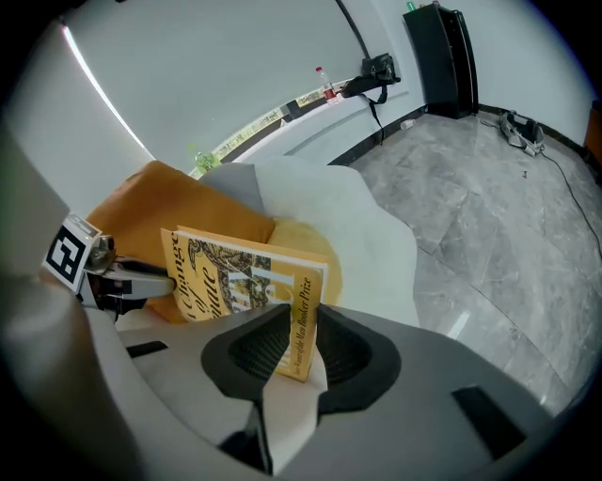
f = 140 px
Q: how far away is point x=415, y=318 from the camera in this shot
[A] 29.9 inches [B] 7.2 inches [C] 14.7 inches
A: [B] 7.2 inches
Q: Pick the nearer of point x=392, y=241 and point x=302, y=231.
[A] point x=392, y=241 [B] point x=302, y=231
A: [A] point x=392, y=241
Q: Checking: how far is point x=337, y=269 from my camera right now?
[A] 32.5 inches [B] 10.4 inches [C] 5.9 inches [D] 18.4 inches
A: [B] 10.4 inches
